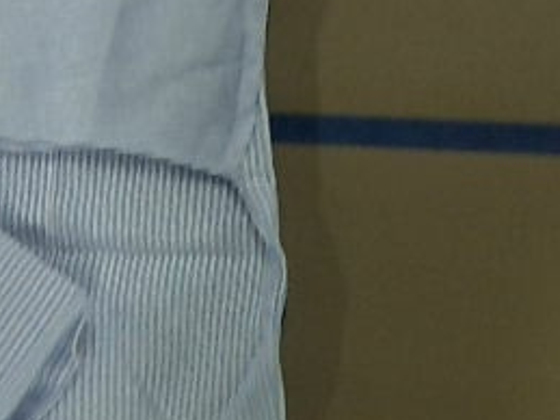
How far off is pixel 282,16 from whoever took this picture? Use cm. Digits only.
32

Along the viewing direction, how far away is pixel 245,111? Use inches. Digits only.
12

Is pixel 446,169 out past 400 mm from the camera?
no

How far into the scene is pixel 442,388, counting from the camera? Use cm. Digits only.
31

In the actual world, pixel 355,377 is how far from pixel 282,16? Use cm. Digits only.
12

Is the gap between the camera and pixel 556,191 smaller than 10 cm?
no

